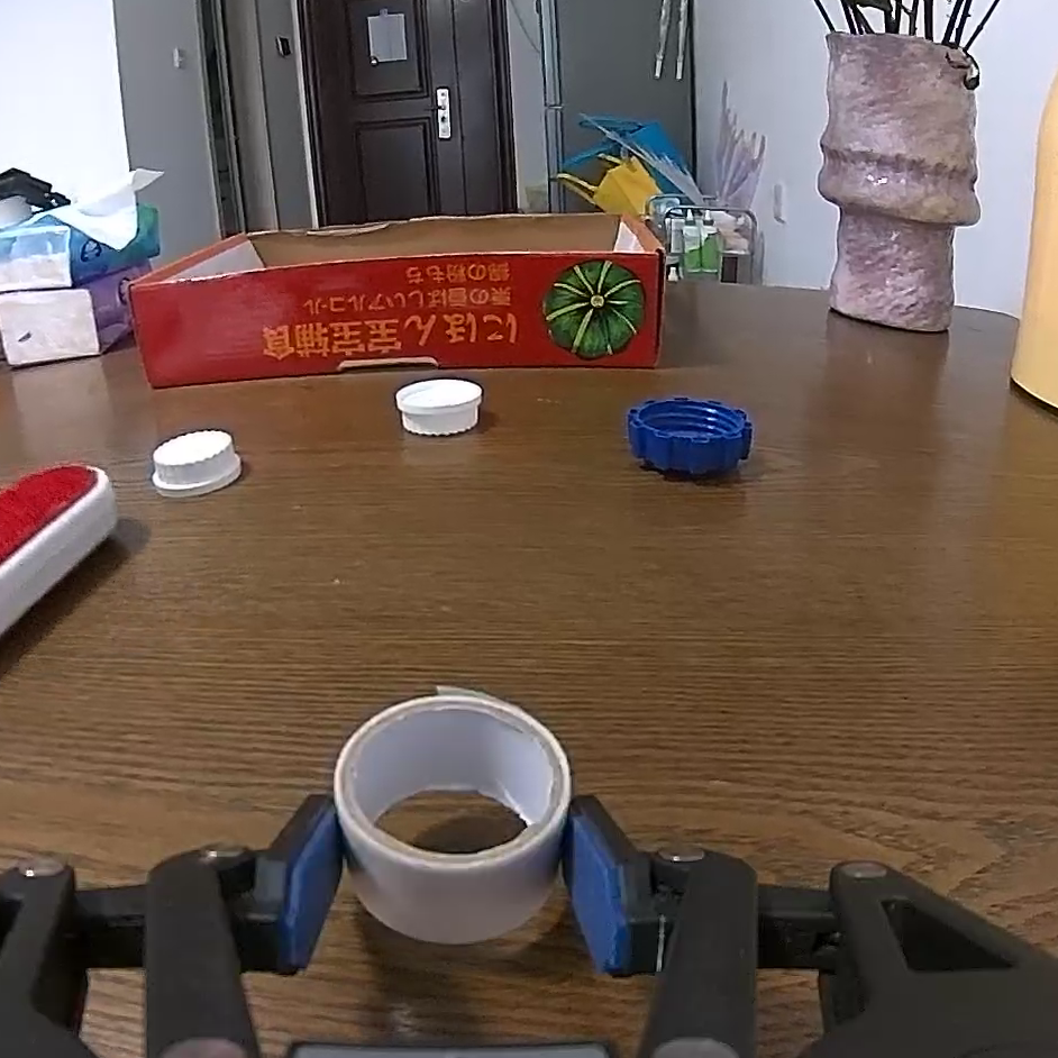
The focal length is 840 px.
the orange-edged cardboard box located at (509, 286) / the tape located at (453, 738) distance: 37.2cm.
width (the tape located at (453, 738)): 3.7cm.
